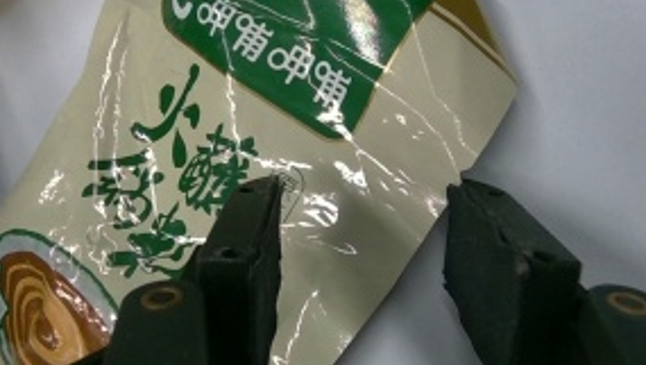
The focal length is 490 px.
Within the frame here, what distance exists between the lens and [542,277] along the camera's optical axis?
0.218ft

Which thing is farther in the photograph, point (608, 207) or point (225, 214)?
point (608, 207)

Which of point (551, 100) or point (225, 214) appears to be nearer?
point (225, 214)

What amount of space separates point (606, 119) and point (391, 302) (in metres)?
0.062

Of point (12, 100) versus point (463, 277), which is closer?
point (463, 277)

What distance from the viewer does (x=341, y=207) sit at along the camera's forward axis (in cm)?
11.4

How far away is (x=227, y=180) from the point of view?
0.409ft

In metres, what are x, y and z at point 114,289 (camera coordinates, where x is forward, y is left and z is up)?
(0.125, 0.053, -0.027)

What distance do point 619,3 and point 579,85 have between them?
0.068 feet

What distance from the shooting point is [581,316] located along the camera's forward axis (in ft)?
0.218

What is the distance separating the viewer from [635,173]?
0.335ft

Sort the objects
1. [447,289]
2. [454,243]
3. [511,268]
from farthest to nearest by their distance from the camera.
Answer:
[447,289] > [454,243] > [511,268]

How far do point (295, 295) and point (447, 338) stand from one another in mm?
36

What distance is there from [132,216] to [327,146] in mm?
58

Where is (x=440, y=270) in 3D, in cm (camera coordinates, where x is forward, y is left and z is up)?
(11.3, -2.7, -2.0)

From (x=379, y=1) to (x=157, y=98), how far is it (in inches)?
2.68

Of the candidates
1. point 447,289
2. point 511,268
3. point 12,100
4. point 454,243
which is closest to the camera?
point 511,268

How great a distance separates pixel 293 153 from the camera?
11.8cm

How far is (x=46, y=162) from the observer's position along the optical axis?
0.471 feet

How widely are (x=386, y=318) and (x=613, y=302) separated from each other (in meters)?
0.058

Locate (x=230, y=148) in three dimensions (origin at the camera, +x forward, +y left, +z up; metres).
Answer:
(0.125, 0.024, 0.009)

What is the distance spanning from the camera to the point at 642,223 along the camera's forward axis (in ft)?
0.328

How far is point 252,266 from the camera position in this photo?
71 millimetres
